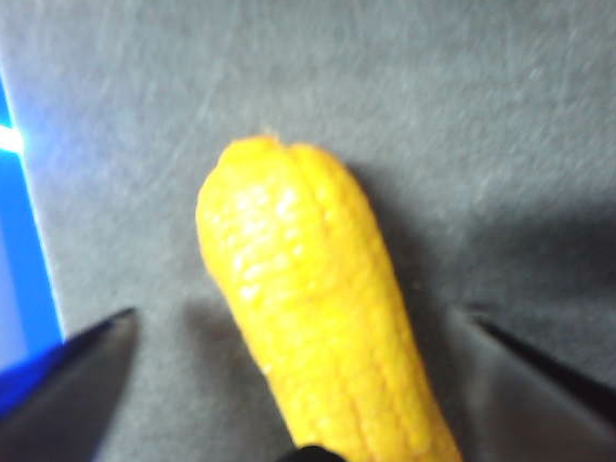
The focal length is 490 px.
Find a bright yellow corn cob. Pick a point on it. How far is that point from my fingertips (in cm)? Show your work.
Where the fingertips would meet: at (305, 320), depth ≈ 13.4 cm
Bright yellow corn cob: at (293, 250), depth ≈ 10.8 cm
Ahead = object depth - fingertip depth = 10.8 - 13.4 = -2.6 cm
Right of the fingertips ≈ -0.3 cm
Down from the fingertips ≈ -2.1 cm
Distance = √(ahead² + right² + down²) = √((-2.6)² + (-0.3)² + (-2.1)²) = 3.4 cm
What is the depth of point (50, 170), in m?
0.145
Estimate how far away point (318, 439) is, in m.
0.113
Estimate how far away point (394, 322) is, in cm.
11.5
